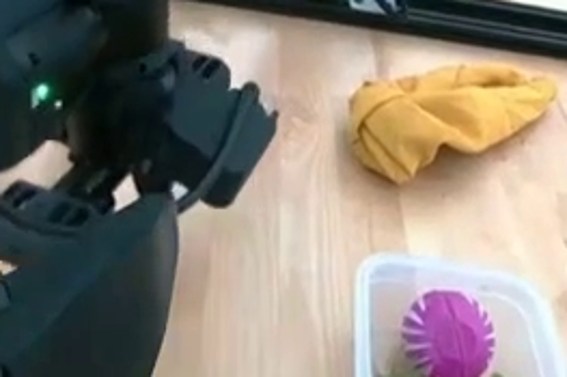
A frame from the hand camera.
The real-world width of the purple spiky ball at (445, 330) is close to 5 centimetres.
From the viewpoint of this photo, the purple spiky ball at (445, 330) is 40 centimetres away.
